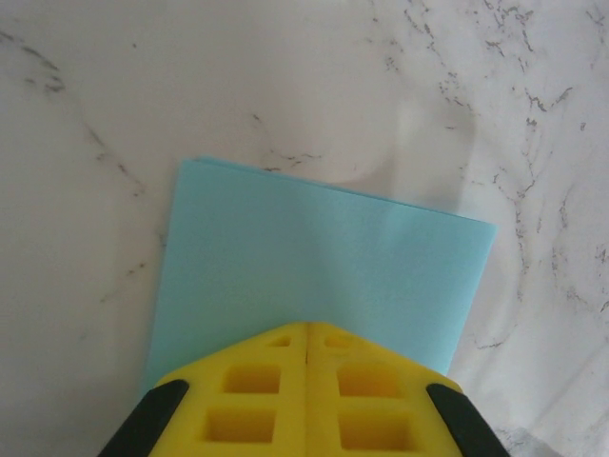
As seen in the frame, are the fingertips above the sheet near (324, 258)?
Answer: no
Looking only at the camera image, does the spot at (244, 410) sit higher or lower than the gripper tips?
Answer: lower
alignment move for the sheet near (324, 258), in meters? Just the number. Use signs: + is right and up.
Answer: +0.00, +0.02
